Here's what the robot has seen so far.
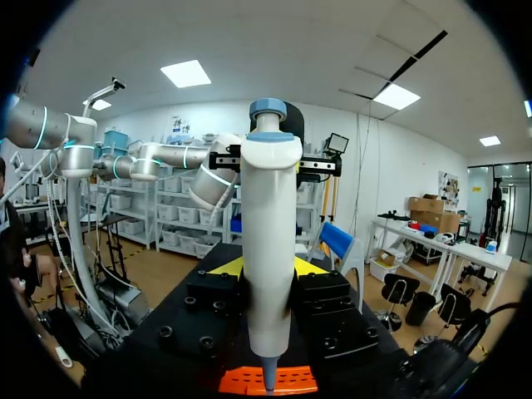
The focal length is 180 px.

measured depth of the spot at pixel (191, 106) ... 9.0 ft
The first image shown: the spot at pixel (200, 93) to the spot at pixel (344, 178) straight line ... 9.3 ft
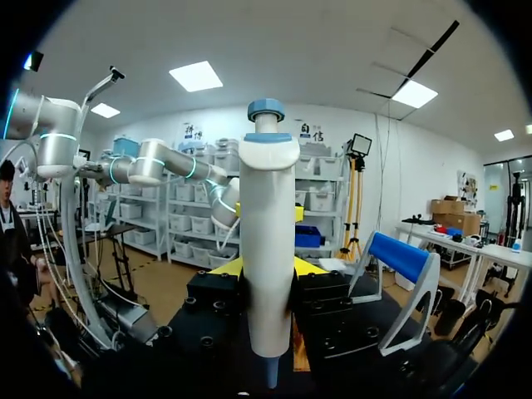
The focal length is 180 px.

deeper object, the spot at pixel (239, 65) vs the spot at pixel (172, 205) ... the spot at pixel (172, 205)
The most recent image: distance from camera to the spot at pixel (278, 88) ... 7.2 ft
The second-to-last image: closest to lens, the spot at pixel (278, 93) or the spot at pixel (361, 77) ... the spot at pixel (361, 77)
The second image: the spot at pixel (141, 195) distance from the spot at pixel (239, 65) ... 8.1 ft
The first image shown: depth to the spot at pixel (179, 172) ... 8.8 ft
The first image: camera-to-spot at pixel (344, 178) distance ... 8.9 ft
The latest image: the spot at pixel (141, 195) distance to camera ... 7.7 ft
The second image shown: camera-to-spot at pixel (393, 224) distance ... 7.8 ft
